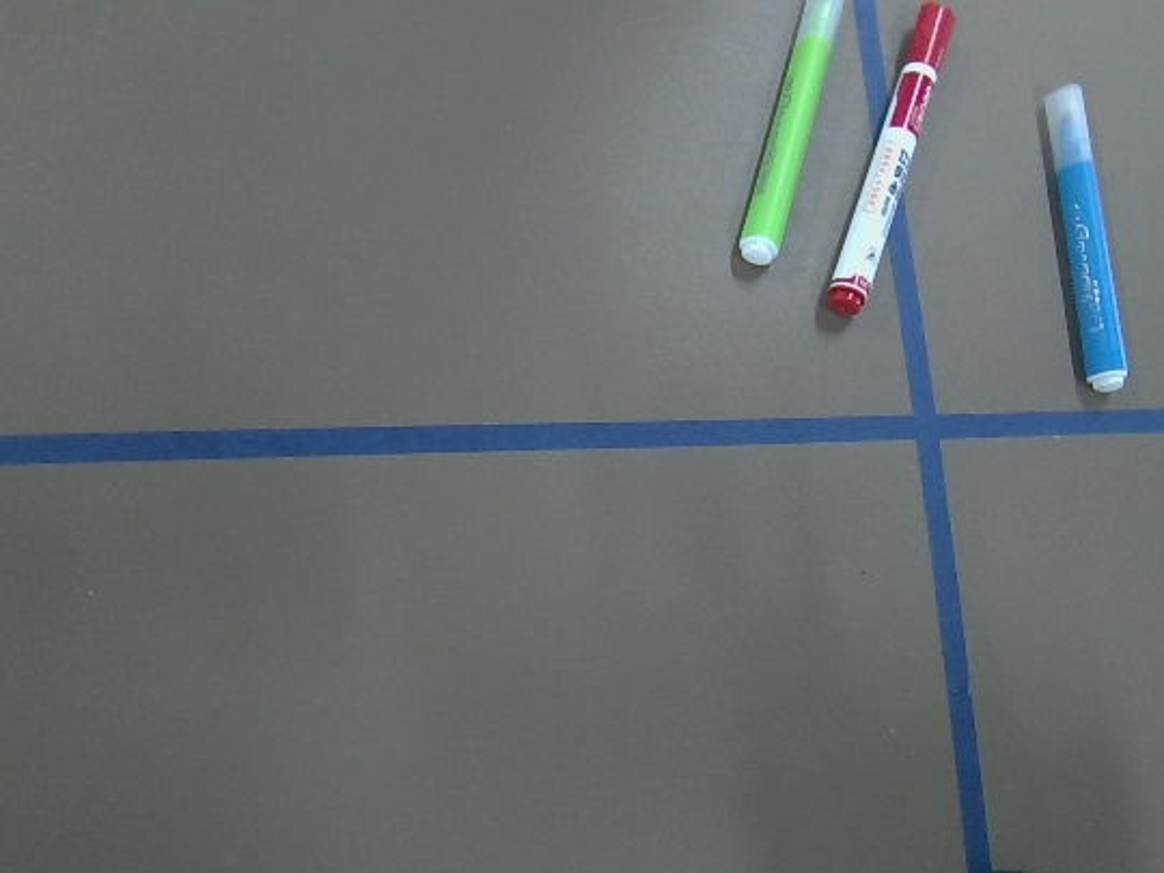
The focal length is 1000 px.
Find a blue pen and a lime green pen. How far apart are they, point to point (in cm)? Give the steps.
Blue pen: at (1078, 192), depth ≈ 41.9 cm
Lime green pen: at (796, 108), depth ≈ 39.8 cm
Difference across the image ≈ 12.4 cm
Depth difference = 41.9 - 39.8 = 2.1 cm
Straight-line distance = √(difference across the image² + depth difference²) = √(12.4² + 2.1²) = 12.6 cm
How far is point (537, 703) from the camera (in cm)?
35.0
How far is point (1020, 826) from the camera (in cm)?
37.7
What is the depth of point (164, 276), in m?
0.350
